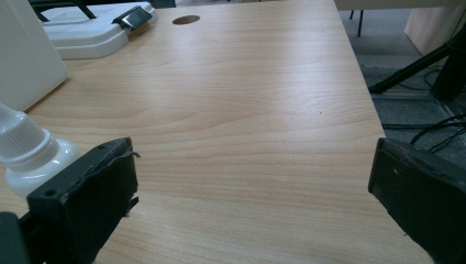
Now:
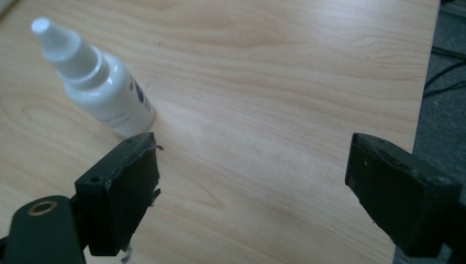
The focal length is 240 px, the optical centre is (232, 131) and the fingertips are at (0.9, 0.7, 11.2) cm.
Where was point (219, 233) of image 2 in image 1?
out of view
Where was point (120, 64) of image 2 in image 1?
[73, 147]
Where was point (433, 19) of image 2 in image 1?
[361, 77]
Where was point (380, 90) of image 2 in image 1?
[343, 133]
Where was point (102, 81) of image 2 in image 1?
[46, 160]
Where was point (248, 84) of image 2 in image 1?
[215, 156]
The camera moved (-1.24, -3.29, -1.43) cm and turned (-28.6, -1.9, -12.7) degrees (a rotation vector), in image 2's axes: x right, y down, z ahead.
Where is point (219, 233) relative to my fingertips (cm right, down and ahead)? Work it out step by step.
In image 1: out of view, so can't triangulate
Depth by eye ≈ 13.5 cm
Right of the camera = (x - centre x) * depth / focal length = (219 - 232) * 13.5 / 240 = -0.7 cm
Down from the camera = (y - centre y) * depth / focal length = (233 - 131) * 13.5 / 240 = 5.7 cm
From the fingertips = (right, down, depth) - fingertips = (-0.7, 5.7, 13.5) - (0.9, 0.7, 11.2) = (-1.6, 5.0, 2.3) cm
Between the fingers? no
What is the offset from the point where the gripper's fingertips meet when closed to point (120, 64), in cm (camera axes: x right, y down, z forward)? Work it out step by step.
In image 1: (73, 147)
Lens distortion: small
Corrected for the turn = (73, 147) rotated by (28.6, 1.9, 12.7) degrees = (78, -19)
Shift in y = -19 - 64 = -83 px
Pixels from centre = -19 - 131 = -150 px
Depth = (focal length * move down - pixels from centre * move ahead) / shift = (240 * (-3.29) - (-150) * (-1.43)) / (-83) = (-789.6 - 214.5) / (-83) = -1004.1 / (-83) = 12.1 cm
Right of the camera = (x - centre x) * depth / focal length = (120 - 232) * 12.1 / 240 = -5.6 cm
Down from the camera = (y - centre y) * depth / focal length = (64 - 131) * 12.1 / 240 = -3.4 cm
From the fingertips = (right, down, depth) - fingertips = (-5.6, -3.4, 12.1) - (0.9, 0.7, 11.2) = (-6.5, -4.1, 0.9) cm
Between the fingers? no
